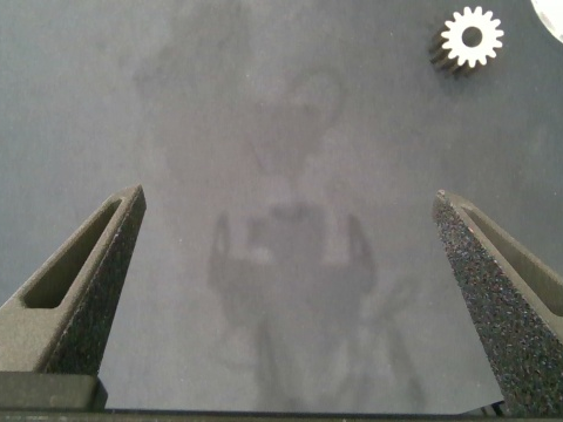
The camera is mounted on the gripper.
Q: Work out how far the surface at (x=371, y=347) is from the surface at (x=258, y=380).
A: approximately 9.6 centimetres
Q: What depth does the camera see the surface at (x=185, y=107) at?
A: approximately 30.4 centimetres
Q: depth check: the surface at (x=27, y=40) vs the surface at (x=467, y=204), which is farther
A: the surface at (x=27, y=40)
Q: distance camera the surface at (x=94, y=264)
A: approximately 8.4 centimetres
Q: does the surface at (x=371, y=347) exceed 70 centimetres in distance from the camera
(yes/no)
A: no
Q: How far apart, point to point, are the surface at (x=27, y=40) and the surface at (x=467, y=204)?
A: approximately 35.2 centimetres
